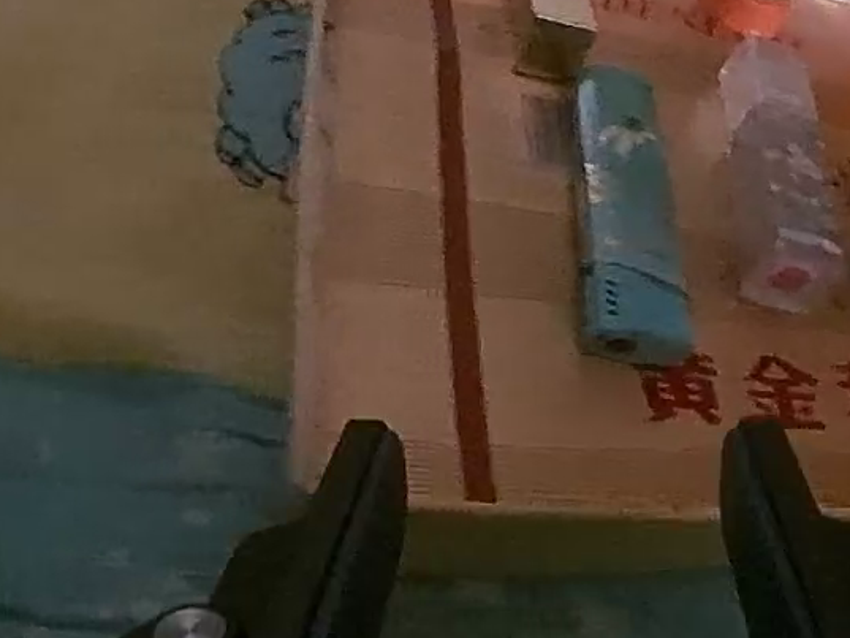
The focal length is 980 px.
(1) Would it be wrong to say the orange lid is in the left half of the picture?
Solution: yes
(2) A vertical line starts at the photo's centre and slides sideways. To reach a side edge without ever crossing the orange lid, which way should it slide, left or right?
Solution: left
